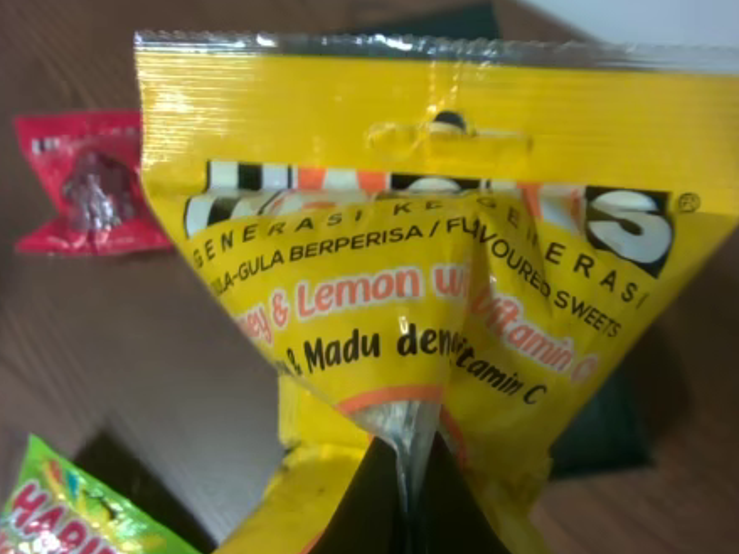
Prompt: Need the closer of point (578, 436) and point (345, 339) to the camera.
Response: point (345, 339)

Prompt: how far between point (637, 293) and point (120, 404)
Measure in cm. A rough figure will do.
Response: 41cm

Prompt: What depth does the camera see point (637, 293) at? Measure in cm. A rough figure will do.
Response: 10cm

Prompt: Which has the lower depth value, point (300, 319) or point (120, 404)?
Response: point (300, 319)

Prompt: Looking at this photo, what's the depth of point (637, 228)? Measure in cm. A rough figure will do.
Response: 10cm

